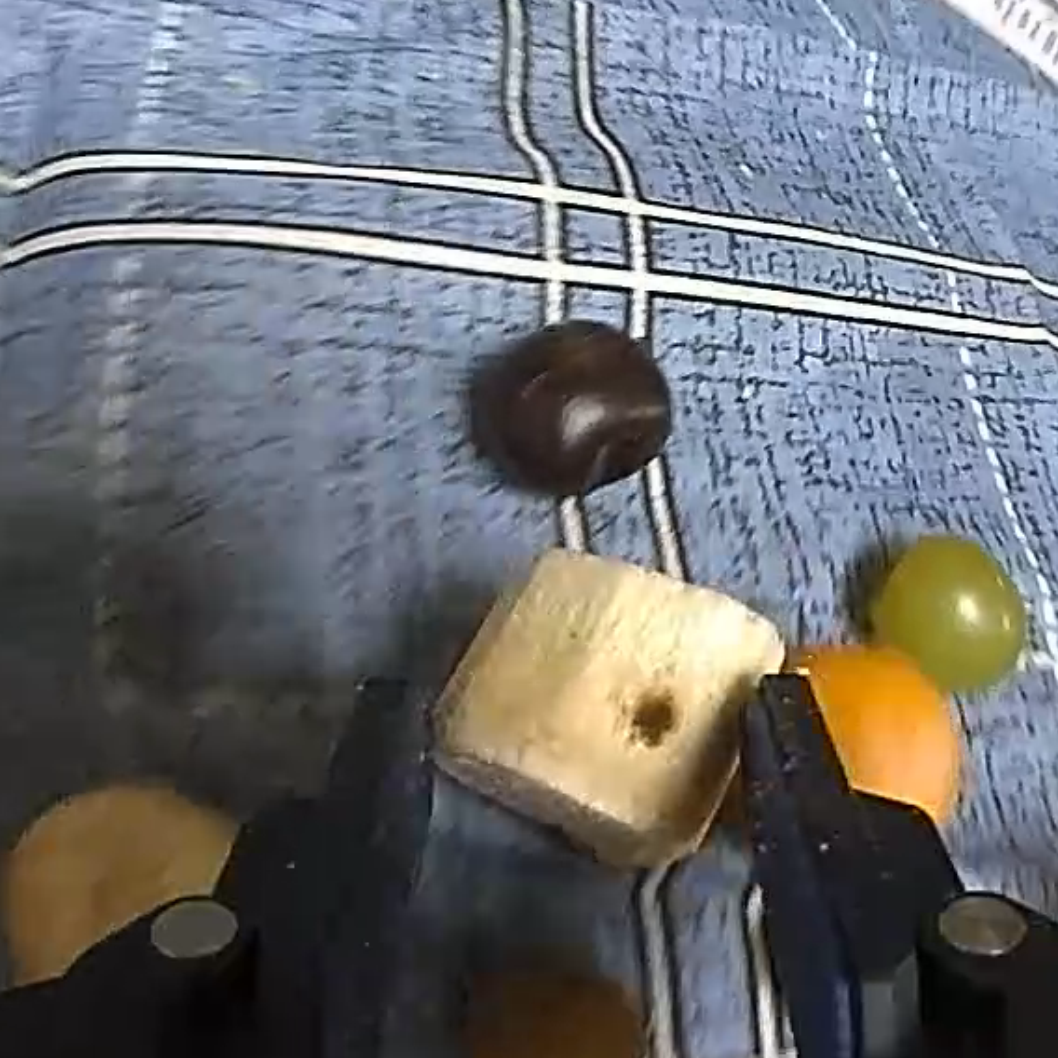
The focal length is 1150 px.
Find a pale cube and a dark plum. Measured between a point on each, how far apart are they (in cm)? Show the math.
Pale cube: at (608, 731), depth ≈ 11.3 cm
Dark plum: at (570, 405), depth ≈ 16.3 cm
Gap across the image ≈ 3.3 cm
Depth gap = 16.3 - 11.3 = 5.0 cm
Distance = √(gap across the image² + depth gap²) = √(3.3² + 5.0²) = 6.0 cm
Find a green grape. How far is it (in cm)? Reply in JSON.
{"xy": [949, 613], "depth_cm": 16.4}
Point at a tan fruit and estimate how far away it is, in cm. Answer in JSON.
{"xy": [110, 880], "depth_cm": 11.3}
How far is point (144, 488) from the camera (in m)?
0.151
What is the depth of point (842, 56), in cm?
26.0
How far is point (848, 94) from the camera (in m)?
0.254
